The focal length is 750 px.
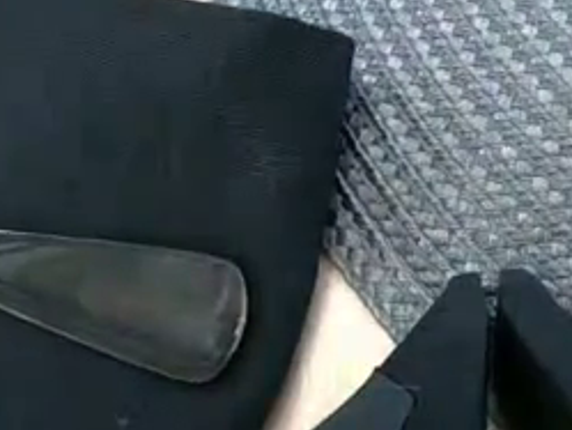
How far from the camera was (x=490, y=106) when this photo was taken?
114 mm

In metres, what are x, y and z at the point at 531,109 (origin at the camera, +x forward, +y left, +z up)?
(0.111, -0.038, 0.016)

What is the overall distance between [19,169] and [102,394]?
4.3 centimetres

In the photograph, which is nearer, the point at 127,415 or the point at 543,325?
the point at 543,325

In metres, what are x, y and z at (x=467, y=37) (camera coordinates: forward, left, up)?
(0.118, -0.030, 0.029)

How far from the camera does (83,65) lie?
0.468ft

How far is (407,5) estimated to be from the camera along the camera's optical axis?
4.84 inches

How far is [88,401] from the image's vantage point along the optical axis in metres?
0.127

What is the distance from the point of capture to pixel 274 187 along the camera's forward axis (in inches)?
4.96

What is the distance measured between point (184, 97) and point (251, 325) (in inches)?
1.64

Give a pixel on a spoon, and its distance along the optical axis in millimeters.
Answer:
(19, 260), 136 millimeters

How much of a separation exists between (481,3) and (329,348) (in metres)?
0.061

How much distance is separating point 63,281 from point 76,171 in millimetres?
20

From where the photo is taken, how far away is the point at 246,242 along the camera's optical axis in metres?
0.126

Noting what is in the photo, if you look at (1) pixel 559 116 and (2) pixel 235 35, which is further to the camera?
(2) pixel 235 35

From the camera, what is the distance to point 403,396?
69mm

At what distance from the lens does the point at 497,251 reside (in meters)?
0.109

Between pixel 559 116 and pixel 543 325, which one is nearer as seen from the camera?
pixel 543 325
